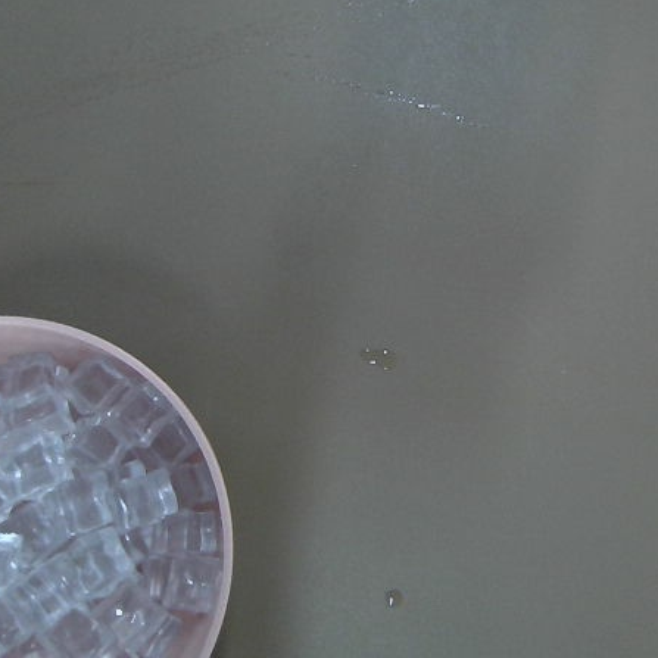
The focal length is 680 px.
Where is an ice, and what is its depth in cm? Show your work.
Position in the image: (147, 496)
Edges: (118, 508), (172, 491)
Size in pixels = √((172 - 118)² + (508 - 491)²) = 57 px
True size ≈ 2.5 cm
Depth = focal length · true size / size in pixels = 680 · 2.5 / 57 = 29.8 cm
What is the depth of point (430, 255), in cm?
40.3
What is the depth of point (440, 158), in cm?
41.0
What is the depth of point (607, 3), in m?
0.43
